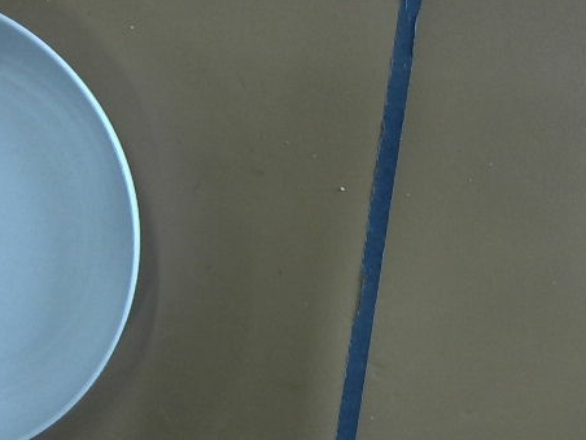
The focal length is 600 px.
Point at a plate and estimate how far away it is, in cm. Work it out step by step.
Location: (42, 210)
Edge pixels: (42, 43), (42, 430)
Size in pixels = 430 - 43 = 387 px
Real size ≈ 18.2 cm
Depth = focal length * real size / size in pixels = 600 * 18.2 / 387 = 28.2 cm
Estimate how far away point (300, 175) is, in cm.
29.6
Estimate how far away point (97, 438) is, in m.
0.313
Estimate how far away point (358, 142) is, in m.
0.293
